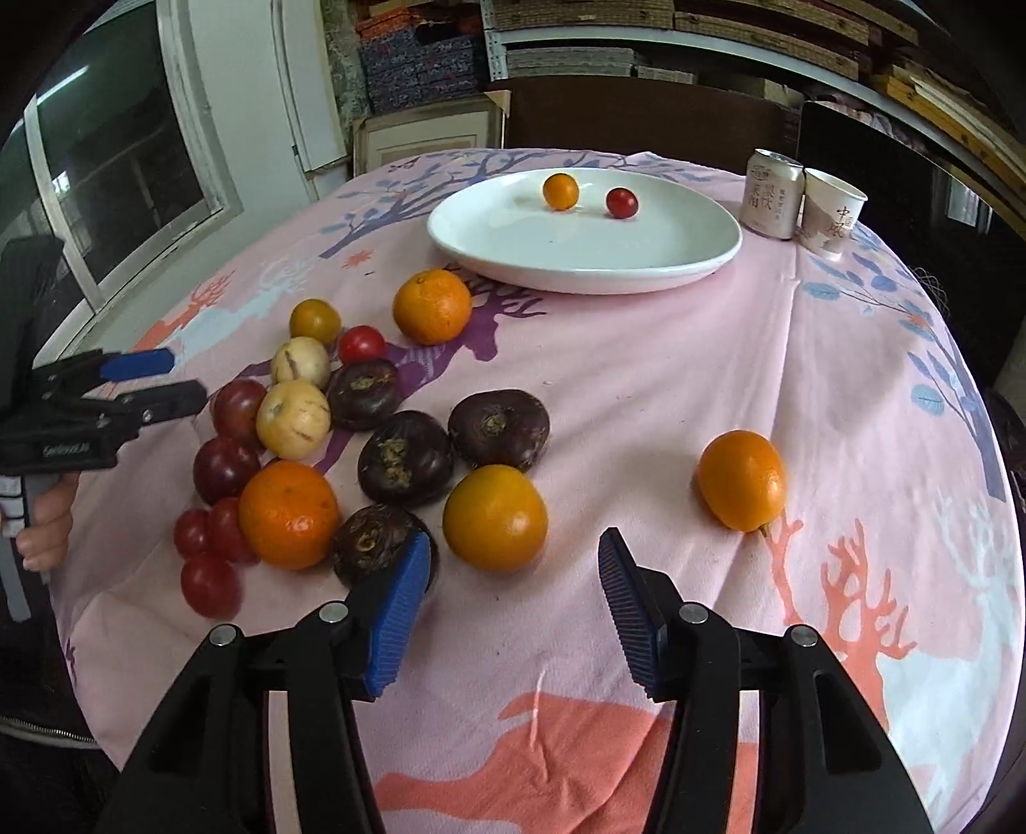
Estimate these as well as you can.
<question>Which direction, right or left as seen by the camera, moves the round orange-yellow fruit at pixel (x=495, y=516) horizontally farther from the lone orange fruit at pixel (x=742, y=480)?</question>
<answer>left</answer>
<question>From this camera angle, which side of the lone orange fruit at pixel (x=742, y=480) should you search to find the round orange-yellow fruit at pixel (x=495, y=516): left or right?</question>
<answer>left</answer>
